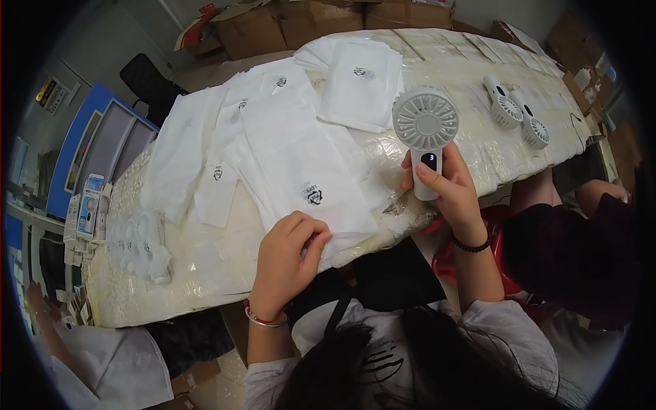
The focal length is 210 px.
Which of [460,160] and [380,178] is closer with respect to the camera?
[460,160]

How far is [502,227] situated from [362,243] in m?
0.587

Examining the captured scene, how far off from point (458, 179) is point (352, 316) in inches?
13.19

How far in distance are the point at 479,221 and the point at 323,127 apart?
0.804 feet

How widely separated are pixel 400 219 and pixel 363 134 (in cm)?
13.1

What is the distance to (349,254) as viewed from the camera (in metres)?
0.272

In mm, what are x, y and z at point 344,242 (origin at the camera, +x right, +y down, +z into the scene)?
(22, 35, 265)

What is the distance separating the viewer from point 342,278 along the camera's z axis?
0.548 m

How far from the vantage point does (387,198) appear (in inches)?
10.26

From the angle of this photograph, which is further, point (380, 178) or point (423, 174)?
point (380, 178)

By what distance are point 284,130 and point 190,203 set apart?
21.0cm

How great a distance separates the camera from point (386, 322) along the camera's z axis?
0.326 meters

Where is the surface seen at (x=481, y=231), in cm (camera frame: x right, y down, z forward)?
(19.0, 2.0, 20.7)

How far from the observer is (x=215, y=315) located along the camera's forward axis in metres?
0.717

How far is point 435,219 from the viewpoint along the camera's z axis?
0.260 meters

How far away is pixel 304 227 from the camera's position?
242 millimetres

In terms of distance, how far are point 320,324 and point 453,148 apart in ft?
1.343

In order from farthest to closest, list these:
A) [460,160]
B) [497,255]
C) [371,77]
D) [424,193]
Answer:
[497,255] → [371,77] → [424,193] → [460,160]

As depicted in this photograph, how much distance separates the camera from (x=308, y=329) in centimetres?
40.8

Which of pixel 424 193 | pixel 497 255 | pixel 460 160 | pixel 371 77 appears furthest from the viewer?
pixel 497 255

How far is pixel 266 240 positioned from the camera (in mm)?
243

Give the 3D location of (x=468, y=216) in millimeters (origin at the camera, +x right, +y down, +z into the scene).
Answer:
(155, 2, 192)
